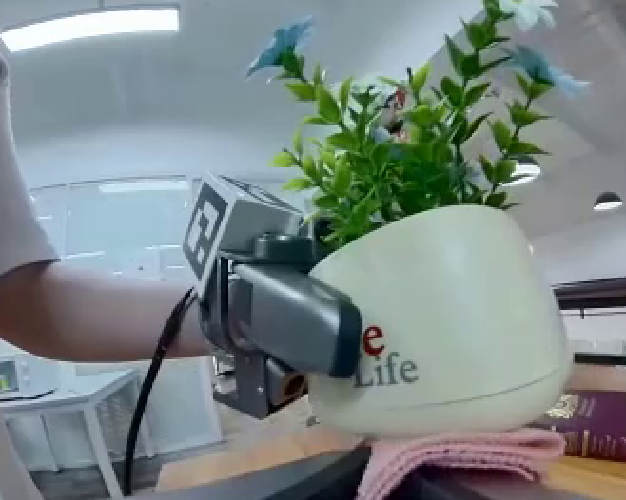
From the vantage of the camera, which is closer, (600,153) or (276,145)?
(276,145)

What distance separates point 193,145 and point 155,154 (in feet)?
1.059

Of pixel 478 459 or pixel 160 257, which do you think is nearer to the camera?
pixel 478 459

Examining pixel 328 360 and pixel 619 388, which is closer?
pixel 328 360

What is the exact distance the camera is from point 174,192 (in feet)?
8.084

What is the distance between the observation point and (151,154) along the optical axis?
2395 millimetres

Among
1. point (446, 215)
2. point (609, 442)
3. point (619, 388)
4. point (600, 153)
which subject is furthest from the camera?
point (600, 153)

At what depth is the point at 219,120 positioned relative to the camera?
102.94 inches

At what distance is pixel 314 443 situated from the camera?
1.475ft

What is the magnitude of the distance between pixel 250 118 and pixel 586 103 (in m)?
4.095

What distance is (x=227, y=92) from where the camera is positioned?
2663 millimetres

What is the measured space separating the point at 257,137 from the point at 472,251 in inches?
113.08

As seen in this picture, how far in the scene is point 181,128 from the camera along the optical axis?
2501mm

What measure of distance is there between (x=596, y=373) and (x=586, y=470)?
42.8 centimetres

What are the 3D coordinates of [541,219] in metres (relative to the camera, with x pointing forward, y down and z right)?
(4.482, -0.778, 4.225)

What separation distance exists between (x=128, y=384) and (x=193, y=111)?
7.568ft

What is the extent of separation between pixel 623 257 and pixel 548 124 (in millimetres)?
2707

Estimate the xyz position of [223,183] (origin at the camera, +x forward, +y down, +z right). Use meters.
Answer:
(0.187, -0.042, -0.056)

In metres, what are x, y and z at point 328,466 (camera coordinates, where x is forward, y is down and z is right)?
(0.075, 0.067, 0.002)

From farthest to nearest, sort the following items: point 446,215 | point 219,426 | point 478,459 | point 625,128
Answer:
point 625,128
point 219,426
point 446,215
point 478,459

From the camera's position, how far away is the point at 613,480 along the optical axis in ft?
0.478

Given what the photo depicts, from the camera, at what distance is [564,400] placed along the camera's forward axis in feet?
0.995

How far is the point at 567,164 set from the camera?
12.990 feet
